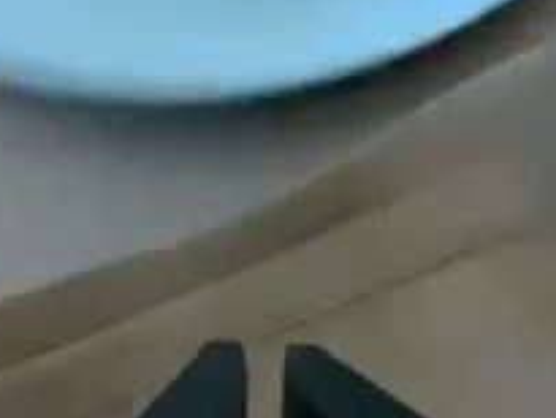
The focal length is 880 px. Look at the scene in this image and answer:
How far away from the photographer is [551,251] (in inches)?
8.88

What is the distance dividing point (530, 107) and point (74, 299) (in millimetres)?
130

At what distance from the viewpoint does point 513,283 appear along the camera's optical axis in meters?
0.222

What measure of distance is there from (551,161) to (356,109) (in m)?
0.052

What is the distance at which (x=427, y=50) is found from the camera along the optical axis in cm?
24.8

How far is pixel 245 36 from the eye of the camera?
0.781ft

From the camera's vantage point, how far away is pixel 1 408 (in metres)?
0.201

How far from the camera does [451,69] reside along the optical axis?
24.6 centimetres

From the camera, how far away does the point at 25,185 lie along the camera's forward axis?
0.224m

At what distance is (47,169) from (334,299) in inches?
3.20

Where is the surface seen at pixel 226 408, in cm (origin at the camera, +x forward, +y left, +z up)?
(8.5, 0.5, -1.9)

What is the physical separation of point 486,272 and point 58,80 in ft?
0.390

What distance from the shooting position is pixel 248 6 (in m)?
0.244

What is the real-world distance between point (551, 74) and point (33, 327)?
15.3 centimetres

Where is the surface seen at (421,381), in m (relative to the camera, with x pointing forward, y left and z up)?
(0.210, -0.033, -0.041)

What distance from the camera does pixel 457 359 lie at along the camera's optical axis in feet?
0.698

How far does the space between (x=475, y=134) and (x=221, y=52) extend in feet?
0.231

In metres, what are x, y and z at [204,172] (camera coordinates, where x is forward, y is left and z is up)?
(0.228, 0.020, 0.009)
